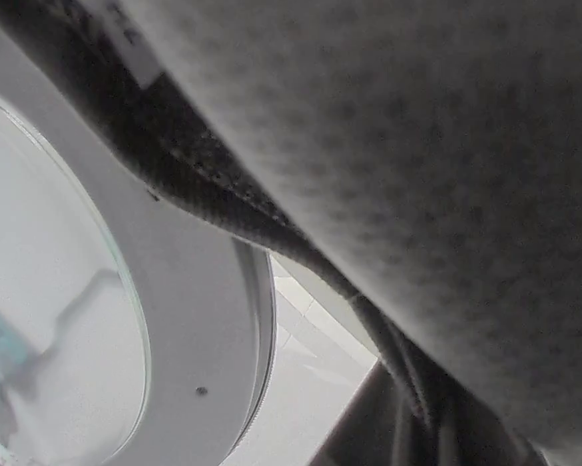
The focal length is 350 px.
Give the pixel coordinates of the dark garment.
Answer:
[575, 44]

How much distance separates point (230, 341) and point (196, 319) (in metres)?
0.027

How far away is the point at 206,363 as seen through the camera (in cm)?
23.5

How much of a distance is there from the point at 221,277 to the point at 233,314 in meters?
0.027

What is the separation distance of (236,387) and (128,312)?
8.7cm

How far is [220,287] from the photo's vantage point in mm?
219

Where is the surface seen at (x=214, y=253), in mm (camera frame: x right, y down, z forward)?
(-44, 12, 211)

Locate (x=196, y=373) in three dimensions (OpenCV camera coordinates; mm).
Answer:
(-66, 93, 237)

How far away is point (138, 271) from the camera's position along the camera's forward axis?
208 mm

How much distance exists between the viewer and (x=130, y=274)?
20.7cm

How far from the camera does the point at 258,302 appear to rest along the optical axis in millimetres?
231

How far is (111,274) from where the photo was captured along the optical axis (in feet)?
0.684

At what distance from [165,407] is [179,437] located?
0.031m

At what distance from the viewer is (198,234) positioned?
0.672ft

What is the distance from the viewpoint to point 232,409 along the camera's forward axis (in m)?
0.255
